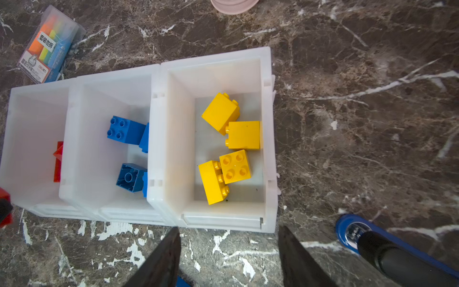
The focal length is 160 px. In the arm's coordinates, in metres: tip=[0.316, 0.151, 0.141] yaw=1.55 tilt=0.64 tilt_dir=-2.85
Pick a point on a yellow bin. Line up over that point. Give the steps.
Yellow bin: pixel (215, 74)
Where the gripper would land: (248, 196)
Error right in the image ≈ -0.027 m
Error up in the image ≈ 0.135 m
Image right, in the arm's axes = (cos(yaw), sin(yaw)) = (cos(1.55), sin(1.55)) = (0.021, 1.000)
Image up, in the arm's axes = (-sin(yaw), cos(yaw)) = (-1.000, 0.021)
Move = error right * image right + error up * image up = -0.027 * (0.021, 1.000) + 0.135 * (-1.000, 0.021) = (-0.136, -0.024) m
New position = tip + move = (0.316, 0.151) + (-0.136, -0.024) = (0.180, 0.127) m
Distance to move = sqrt((-0.136)^2 + (-0.024)^2) = 0.138 m
Lined up already (within 0.02 m)? 0.138 >= 0.02, so no
